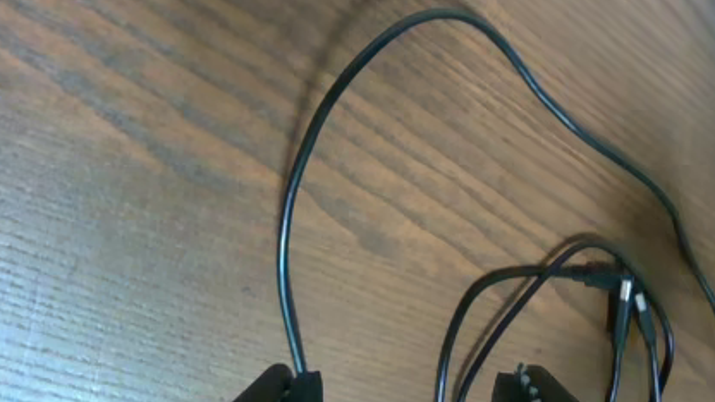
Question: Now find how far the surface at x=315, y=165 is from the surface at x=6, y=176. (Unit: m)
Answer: 0.110 meters.

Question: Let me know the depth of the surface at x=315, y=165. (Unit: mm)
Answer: 242 millimeters.

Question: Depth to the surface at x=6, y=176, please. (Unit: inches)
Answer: 7.9 inches.

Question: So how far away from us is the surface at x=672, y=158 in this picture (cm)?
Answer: 33.0 centimeters.

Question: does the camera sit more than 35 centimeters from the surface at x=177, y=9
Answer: No.

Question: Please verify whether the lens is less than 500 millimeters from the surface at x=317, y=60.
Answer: Yes.

